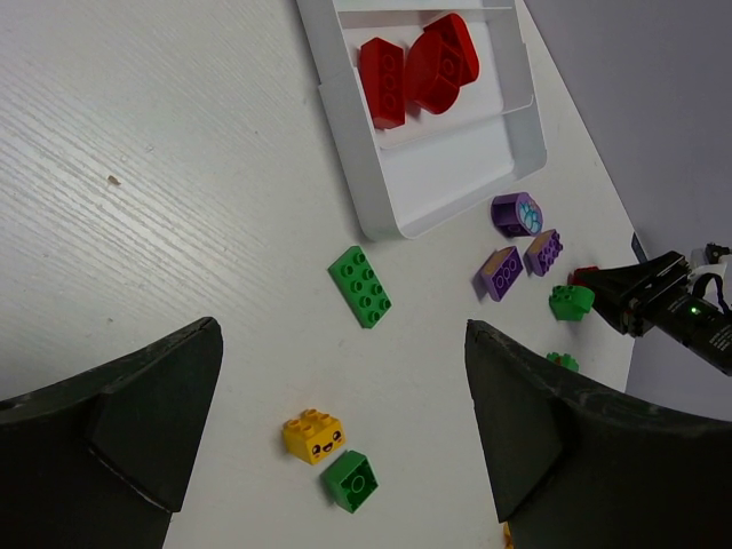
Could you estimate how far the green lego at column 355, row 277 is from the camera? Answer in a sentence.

The scene depth at the green lego at column 355, row 277 is 36.4 centimetres.

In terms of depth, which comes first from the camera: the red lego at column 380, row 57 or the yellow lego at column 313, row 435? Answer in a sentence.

Between the red lego at column 380, row 57 and the yellow lego at column 313, row 435, the one that comes first in depth is the yellow lego.

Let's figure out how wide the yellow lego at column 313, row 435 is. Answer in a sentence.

The real-world width of the yellow lego at column 313, row 435 is close to 4.1 centimetres.

